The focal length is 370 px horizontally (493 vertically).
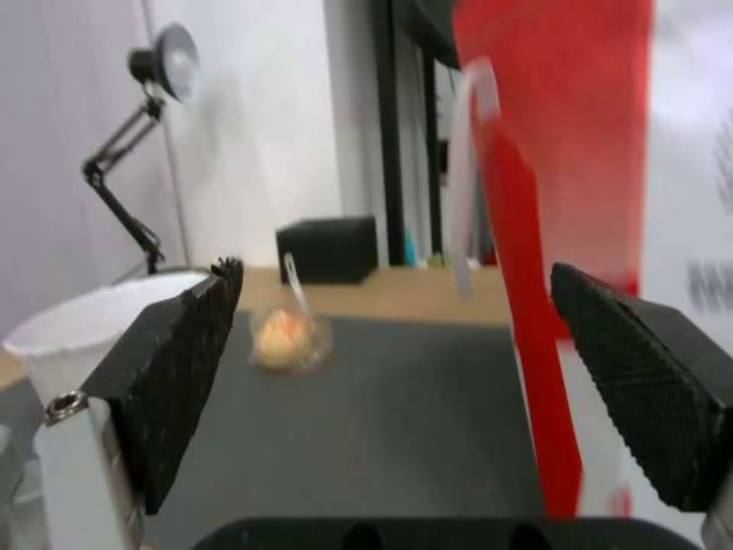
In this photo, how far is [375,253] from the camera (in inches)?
34.37

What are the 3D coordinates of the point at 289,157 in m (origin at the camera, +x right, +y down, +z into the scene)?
(-0.200, -0.225, 0.944)

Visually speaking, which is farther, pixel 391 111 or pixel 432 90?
pixel 432 90

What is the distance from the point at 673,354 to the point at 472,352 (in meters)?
0.451

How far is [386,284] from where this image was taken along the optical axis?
78.2cm

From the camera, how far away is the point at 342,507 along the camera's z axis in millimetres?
328

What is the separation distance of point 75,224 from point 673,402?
1473 millimetres

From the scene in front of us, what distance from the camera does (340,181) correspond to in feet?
3.027

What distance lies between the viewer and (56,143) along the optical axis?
111.7cm

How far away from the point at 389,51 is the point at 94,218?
3.225ft

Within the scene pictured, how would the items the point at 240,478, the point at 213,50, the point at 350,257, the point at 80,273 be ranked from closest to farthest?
1. the point at 240,478
2. the point at 350,257
3. the point at 213,50
4. the point at 80,273

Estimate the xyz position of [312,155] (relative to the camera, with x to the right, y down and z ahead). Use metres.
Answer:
(-0.136, -0.224, 0.920)

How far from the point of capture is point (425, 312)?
0.642 metres

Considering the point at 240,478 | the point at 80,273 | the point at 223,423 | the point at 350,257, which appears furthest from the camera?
the point at 80,273

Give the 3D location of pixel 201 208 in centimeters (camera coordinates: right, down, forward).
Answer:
(-48.1, -14.7, 107.0)

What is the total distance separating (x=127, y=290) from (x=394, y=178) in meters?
0.645

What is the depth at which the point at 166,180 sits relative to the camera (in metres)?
1.050

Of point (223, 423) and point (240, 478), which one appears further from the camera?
point (223, 423)

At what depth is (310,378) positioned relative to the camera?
1.677 feet

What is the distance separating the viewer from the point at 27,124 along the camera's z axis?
1.057m

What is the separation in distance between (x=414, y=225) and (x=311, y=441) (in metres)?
1.039

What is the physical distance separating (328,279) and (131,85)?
0.753 metres

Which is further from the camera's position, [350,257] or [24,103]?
[24,103]
